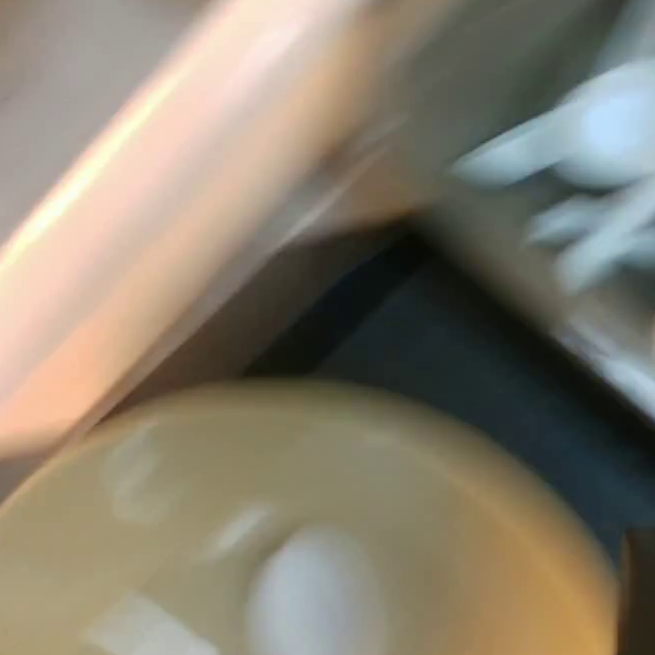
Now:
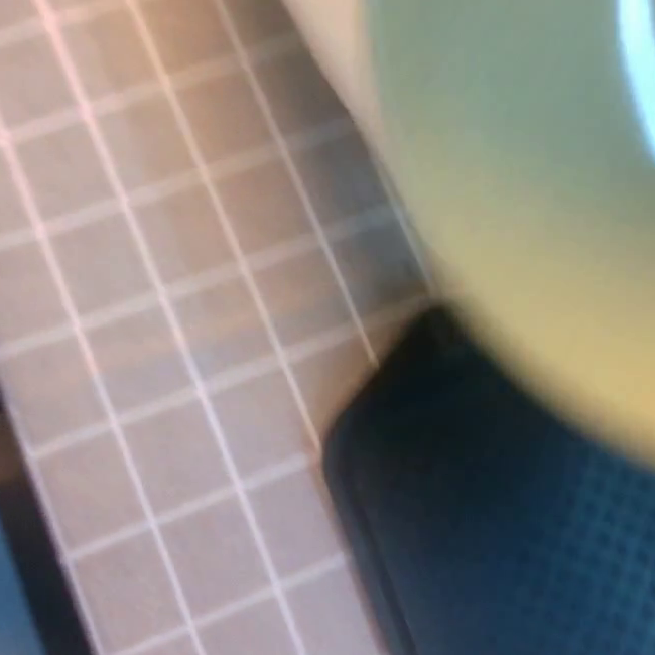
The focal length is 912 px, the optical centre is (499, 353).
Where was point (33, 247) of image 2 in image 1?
out of view
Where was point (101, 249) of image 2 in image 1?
out of view
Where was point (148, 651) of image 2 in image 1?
out of view
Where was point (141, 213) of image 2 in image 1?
out of view
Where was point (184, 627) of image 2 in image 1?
out of view
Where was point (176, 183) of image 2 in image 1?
out of view
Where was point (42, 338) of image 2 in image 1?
out of view
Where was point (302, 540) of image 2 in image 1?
out of view
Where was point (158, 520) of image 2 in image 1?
out of view
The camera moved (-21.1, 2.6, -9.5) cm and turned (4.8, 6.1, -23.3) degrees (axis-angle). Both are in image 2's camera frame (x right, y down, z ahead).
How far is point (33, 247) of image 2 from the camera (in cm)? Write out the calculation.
Same point in image 1: out of view, so can't triangulate
Estimated depth ~ 42.6 cm
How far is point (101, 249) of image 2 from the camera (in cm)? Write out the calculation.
Same point in image 1: out of view, so can't triangulate
Estimated depth ~ 42.9 cm
